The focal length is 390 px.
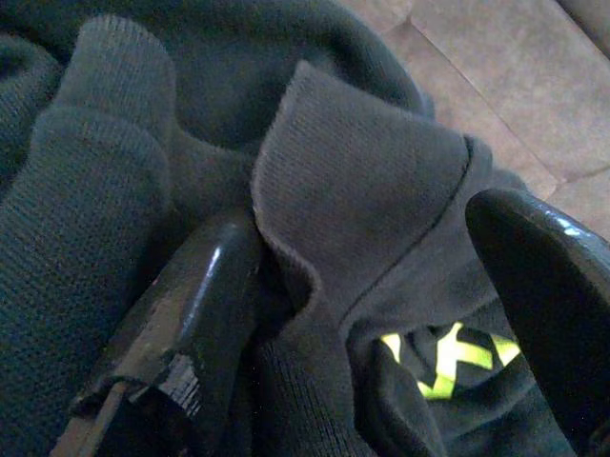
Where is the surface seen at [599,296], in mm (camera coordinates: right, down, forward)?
(46, 11, 60)

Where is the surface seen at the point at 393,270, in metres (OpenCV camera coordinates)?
(0.025, 0.013, 0.111)

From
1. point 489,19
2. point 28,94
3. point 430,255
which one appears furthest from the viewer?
point 489,19

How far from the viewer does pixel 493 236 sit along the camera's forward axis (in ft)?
0.301

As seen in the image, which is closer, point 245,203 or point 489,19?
point 245,203

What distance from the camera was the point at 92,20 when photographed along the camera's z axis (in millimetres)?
83

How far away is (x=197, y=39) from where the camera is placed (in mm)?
98

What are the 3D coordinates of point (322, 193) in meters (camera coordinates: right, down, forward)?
(0.004, -0.008, 0.098)

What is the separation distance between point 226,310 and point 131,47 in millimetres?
61

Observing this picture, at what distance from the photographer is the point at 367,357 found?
0.359 ft

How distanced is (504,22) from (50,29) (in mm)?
706

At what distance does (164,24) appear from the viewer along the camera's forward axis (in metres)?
0.095

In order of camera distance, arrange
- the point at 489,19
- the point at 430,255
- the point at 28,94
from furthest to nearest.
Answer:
1. the point at 489,19
2. the point at 430,255
3. the point at 28,94

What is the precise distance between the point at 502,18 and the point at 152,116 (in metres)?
0.709

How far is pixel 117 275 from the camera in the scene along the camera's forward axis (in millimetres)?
69

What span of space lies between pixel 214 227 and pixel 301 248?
2.5 cm

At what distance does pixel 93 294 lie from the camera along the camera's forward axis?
0.215 feet

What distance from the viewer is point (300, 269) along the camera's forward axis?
9.5cm

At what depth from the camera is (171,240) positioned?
0.282 feet

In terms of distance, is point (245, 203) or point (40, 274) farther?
point (245, 203)

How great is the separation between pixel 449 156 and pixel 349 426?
0.242 ft
